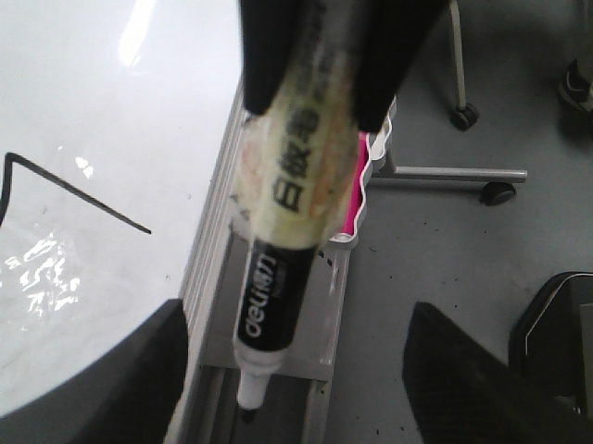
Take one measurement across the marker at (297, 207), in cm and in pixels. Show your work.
Actual span: about 2.3 cm
Edges: (237, 198), (343, 215)
Span in pixels = sqrt((343 - 237)^2 + (215 - 198)^2) = 107 px
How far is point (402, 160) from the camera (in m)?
1.147
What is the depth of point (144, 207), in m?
0.230
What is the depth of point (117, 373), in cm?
7.7
